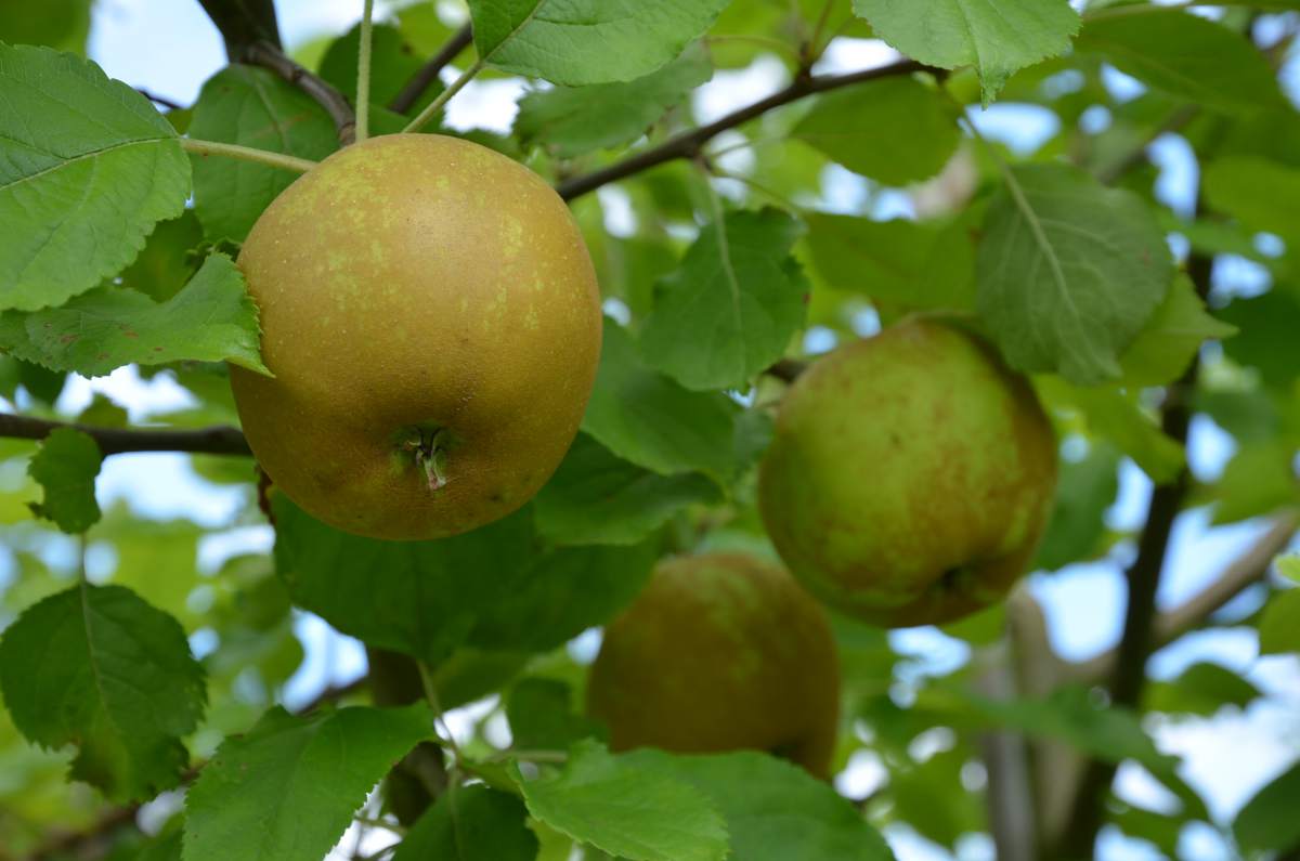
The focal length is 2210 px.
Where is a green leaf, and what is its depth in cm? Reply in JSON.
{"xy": [454, 586], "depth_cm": 50.4}
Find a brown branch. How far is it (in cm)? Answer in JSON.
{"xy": [730, 122], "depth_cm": 52.0}
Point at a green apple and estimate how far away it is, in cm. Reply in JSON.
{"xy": [417, 337], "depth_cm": 39.2}
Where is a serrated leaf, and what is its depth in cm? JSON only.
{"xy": [1067, 273], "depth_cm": 52.1}
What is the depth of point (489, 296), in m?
0.395
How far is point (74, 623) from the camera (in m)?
0.499
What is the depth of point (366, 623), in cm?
50.0
